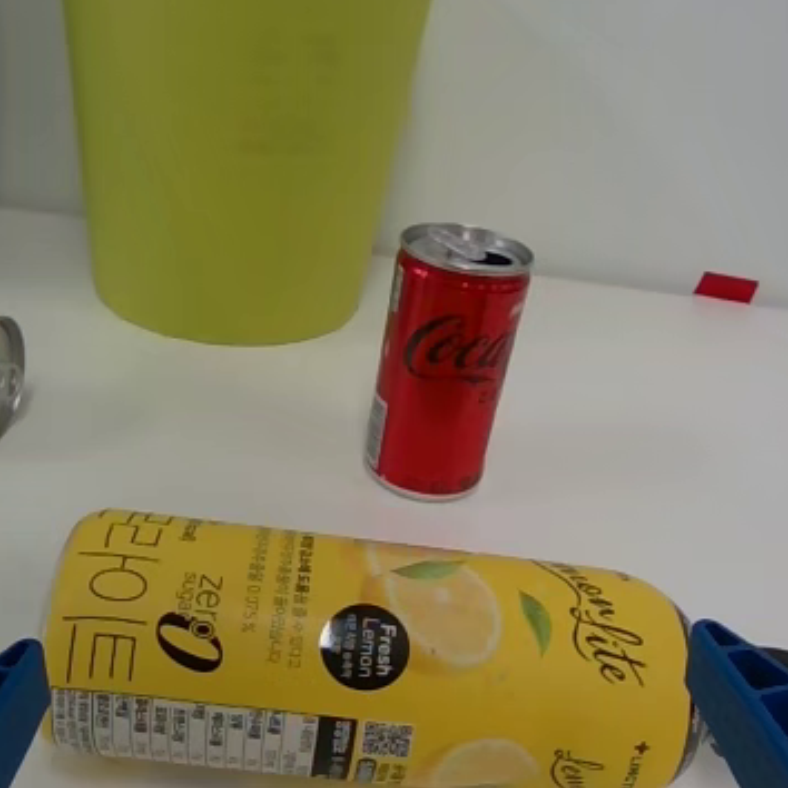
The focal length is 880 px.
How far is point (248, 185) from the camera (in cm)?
41.7
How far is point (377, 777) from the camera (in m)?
0.220
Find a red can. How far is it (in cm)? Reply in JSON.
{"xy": [450, 323], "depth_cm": 32.2}
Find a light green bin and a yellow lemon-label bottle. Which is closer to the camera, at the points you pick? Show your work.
Light green bin: at (243, 72), depth ≈ 38.6 cm
Yellow lemon-label bottle: at (136, 635), depth ≈ 20.7 cm
Compare the depths: 20.7 < 38.6
Closer to the camera: yellow lemon-label bottle
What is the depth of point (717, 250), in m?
0.628
